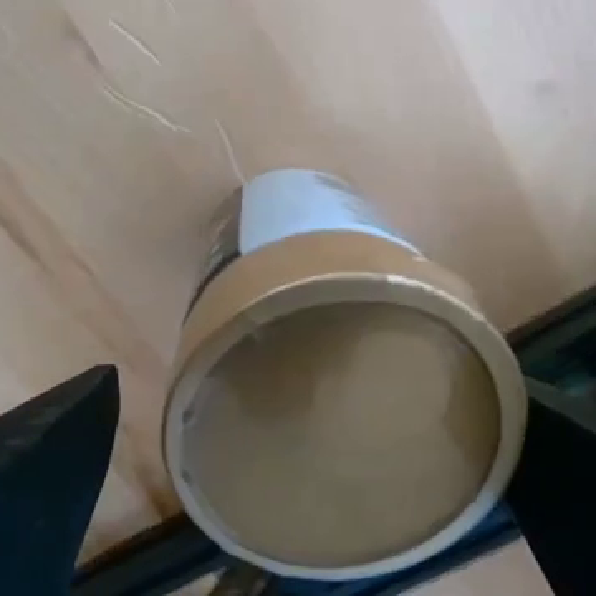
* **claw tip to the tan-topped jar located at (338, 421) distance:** 2.3 cm.
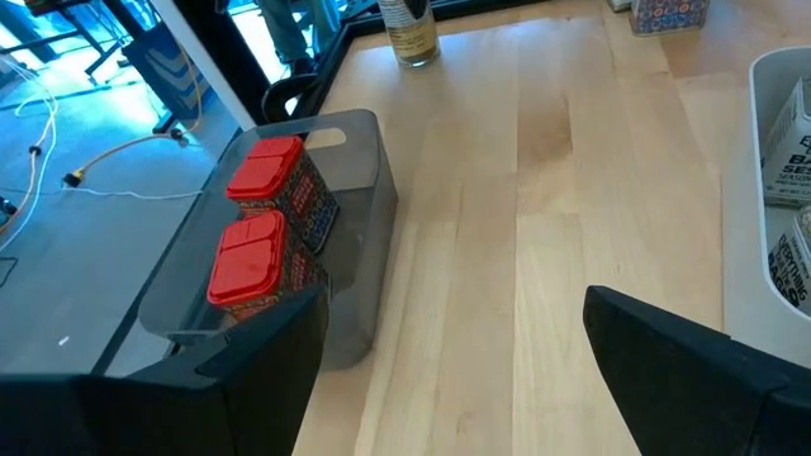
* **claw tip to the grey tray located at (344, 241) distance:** 26.5 cm.
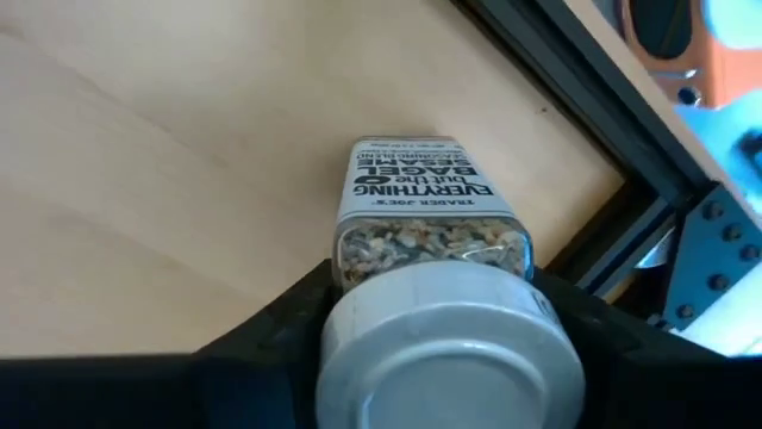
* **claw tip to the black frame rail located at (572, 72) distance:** 9.8 cm.
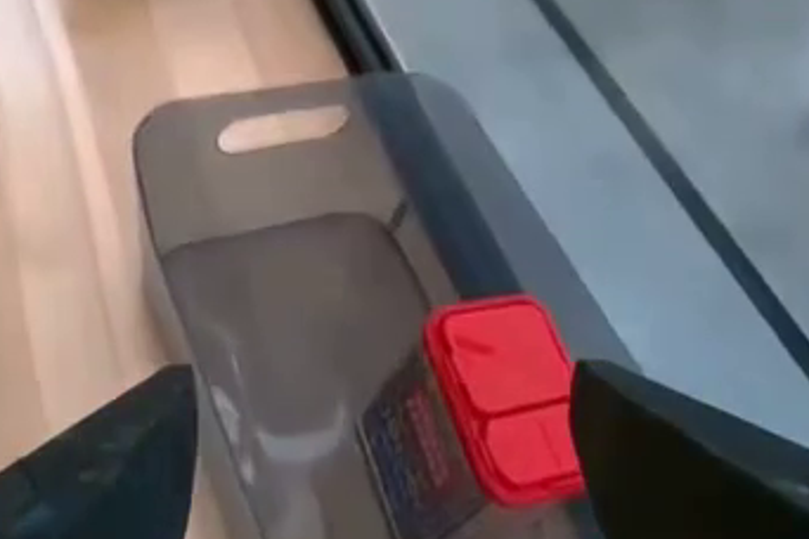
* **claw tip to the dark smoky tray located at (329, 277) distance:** 24.6 cm.
